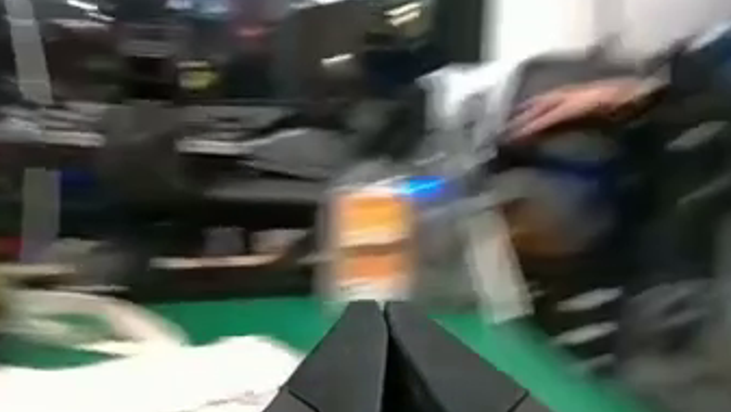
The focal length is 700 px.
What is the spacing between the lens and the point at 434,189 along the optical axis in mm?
750

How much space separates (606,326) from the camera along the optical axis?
3.028ft

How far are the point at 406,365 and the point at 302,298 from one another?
2.276 ft

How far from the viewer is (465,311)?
76.3 cm

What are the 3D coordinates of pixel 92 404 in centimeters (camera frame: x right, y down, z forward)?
(-20.0, 14.5, 49.3)

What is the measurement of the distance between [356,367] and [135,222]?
2.288ft

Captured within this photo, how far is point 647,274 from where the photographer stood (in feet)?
3.094

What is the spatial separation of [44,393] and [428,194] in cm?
42.3

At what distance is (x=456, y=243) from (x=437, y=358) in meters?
0.688

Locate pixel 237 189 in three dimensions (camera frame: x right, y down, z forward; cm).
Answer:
(-19.8, -2.5, 106.4)

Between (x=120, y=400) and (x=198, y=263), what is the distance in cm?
29.7

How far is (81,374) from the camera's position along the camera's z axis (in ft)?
1.745

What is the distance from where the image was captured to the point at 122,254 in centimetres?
73.8

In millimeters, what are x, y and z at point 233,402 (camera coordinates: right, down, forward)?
(-100, 147, 519)

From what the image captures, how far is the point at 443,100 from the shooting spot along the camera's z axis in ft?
2.403

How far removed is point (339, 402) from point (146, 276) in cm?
71.2

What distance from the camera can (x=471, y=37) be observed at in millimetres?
781

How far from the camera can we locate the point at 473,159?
2.453 ft
